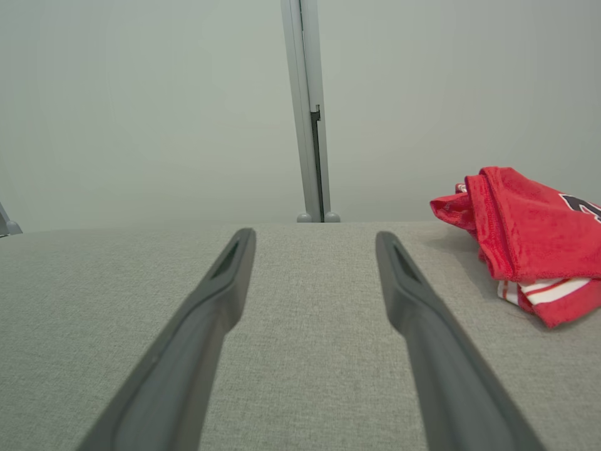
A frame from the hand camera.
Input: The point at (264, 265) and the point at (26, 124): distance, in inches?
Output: Just about 35.3 in.
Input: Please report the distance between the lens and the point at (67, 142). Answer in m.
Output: The depth is 0.833 m.
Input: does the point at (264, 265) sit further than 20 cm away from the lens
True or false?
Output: True.
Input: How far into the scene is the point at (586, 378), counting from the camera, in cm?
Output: Close to 20.3 cm.
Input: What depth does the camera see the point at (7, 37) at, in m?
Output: Maybe 0.727 m.
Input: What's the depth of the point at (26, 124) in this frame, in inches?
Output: The camera is 32.8 in from the point at (26, 124).
